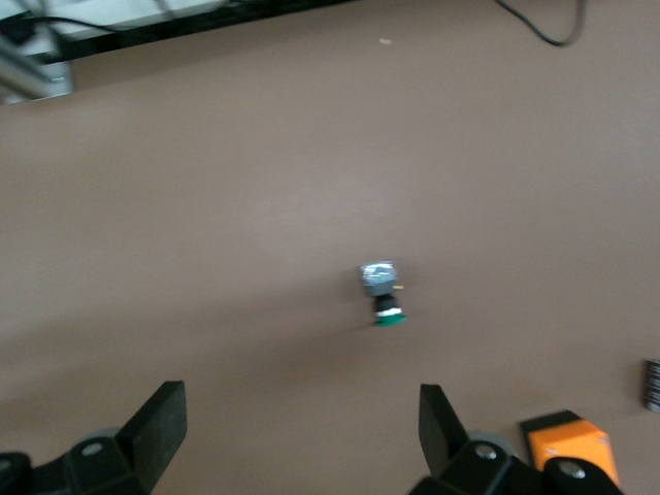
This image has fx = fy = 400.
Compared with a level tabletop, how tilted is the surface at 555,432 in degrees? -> 86 degrees
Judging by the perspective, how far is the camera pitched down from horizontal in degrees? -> 89 degrees
